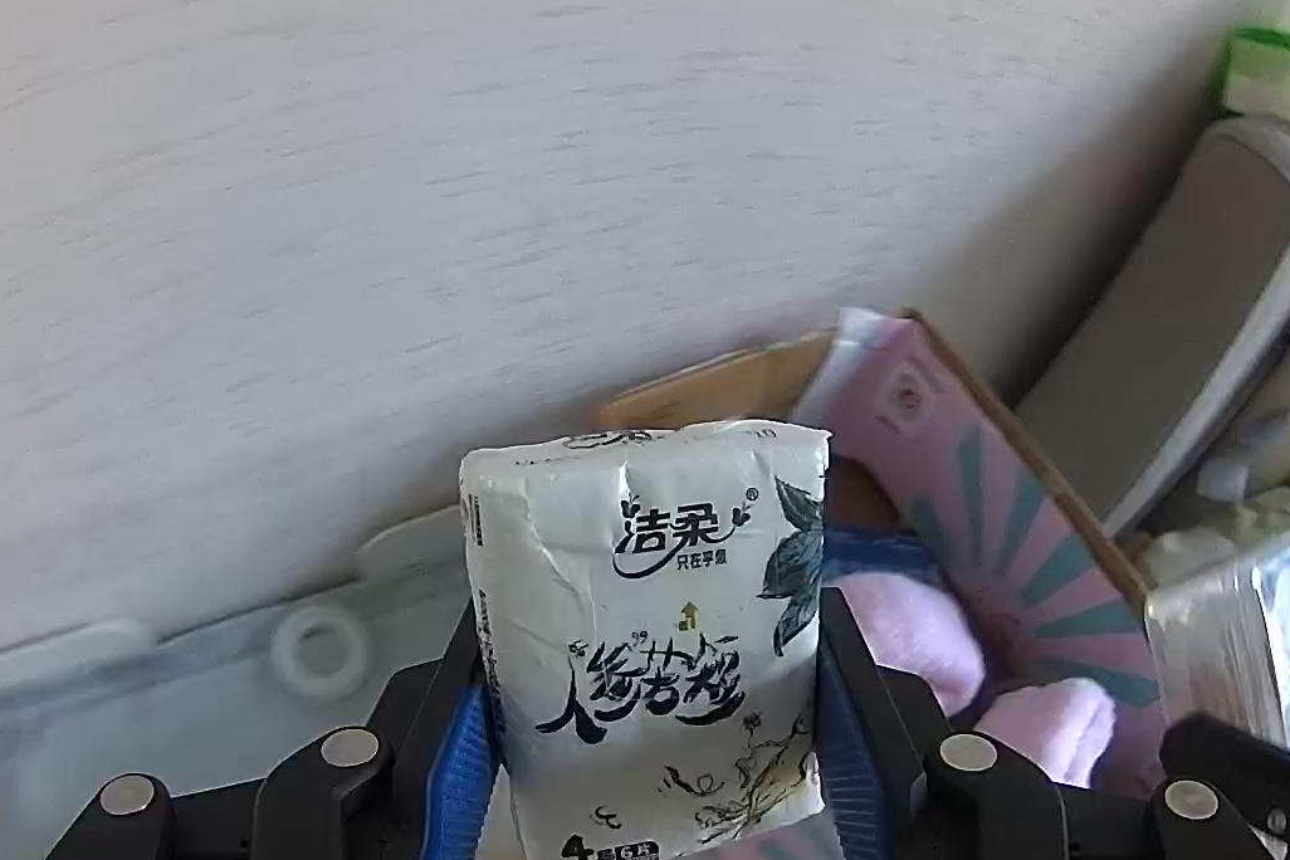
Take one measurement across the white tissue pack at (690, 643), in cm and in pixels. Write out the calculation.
Physical size ≈ 4.5 cm
Edges: (484, 668), (815, 628)
Size in pixels = √((815 - 484)² + (668 - 628)²) = 333 px
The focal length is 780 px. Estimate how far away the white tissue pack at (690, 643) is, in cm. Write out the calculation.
Distance = focal length · physical size / size in pixels = 780 · 4.5 / 333 = 10.5 cm
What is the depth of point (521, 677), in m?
0.098
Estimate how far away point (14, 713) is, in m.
0.251
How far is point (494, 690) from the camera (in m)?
0.101
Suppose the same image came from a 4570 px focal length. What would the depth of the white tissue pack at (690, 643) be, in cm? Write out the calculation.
Distance = focal length · physical size / size in pixels = 4570 · 4.5 / 333 = 61.8 cm
